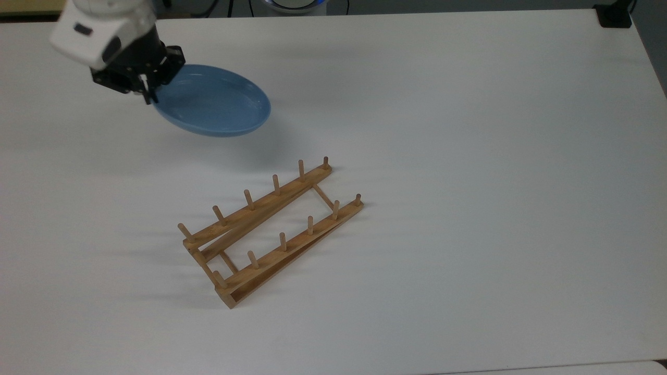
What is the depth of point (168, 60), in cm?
66.7
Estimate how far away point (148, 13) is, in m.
0.547
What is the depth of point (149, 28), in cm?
58.0
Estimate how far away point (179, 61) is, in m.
0.665
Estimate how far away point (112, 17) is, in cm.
51.8
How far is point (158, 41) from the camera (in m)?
0.612
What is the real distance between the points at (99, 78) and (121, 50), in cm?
8.6
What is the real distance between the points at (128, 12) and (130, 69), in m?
0.127
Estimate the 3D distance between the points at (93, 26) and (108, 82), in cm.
14.6
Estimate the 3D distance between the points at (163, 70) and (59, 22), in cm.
19.0
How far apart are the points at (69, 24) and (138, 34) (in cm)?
7.2
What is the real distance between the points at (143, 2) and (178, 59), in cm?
13.8
